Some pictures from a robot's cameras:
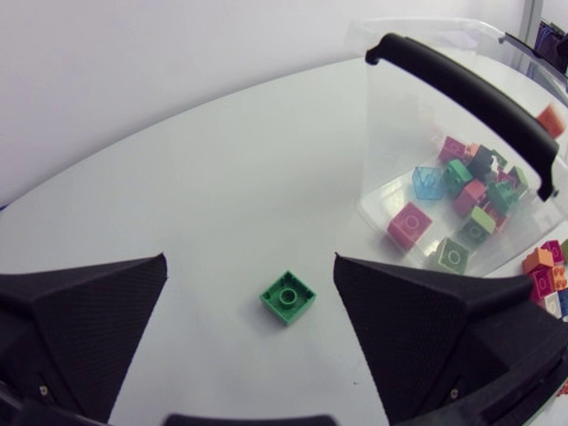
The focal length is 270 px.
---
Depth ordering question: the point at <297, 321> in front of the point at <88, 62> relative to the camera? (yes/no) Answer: Yes
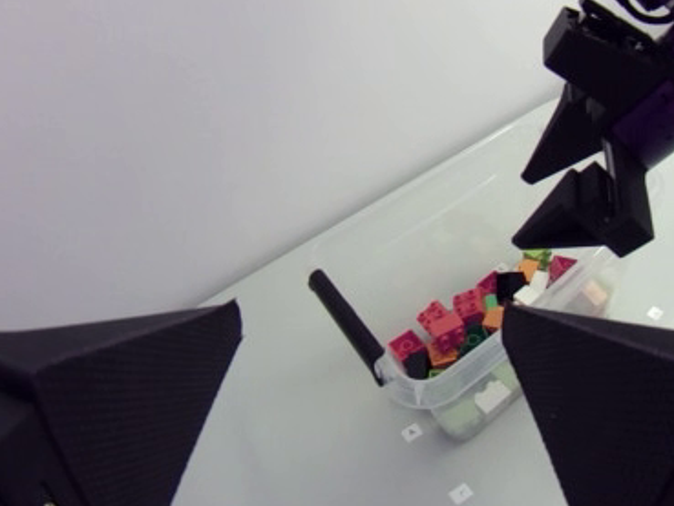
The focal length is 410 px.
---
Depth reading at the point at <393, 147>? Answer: About 0.676 m
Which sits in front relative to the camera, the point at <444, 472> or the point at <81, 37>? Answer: The point at <444, 472>
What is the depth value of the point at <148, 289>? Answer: About 0.621 m
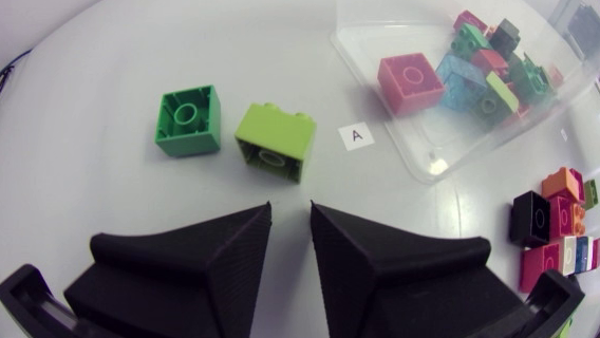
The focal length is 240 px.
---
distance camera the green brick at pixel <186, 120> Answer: About 0.121 m
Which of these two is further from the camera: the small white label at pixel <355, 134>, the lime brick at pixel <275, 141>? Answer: The small white label
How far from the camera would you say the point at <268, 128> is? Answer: About 0.100 m
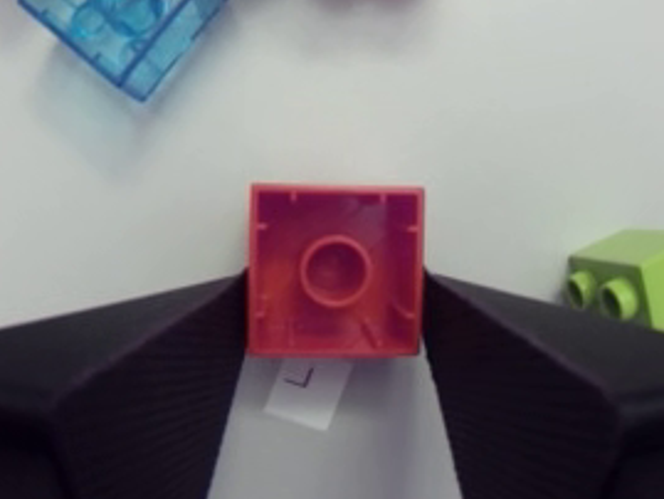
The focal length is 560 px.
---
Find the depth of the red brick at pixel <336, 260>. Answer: About 0.099 m
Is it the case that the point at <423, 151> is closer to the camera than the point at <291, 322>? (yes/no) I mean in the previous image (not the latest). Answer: No
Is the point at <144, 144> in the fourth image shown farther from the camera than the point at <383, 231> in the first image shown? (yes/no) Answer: No
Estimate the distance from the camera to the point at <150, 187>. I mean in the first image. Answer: About 0.299 m
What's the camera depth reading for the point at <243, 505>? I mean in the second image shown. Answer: About 0.380 m
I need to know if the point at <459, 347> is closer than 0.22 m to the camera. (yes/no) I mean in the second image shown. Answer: No
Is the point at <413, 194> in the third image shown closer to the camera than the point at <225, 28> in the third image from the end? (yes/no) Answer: Yes
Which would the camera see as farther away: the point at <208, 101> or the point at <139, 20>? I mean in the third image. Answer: The point at <139, 20>
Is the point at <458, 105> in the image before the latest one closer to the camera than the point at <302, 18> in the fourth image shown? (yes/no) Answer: No
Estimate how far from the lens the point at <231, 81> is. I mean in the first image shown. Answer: About 0.409 m
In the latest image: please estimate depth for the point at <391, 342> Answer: About 0.100 m
